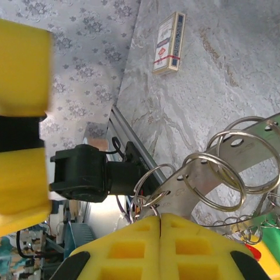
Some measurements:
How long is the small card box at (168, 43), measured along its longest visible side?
9.2 cm

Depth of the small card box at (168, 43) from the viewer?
35.6 cm

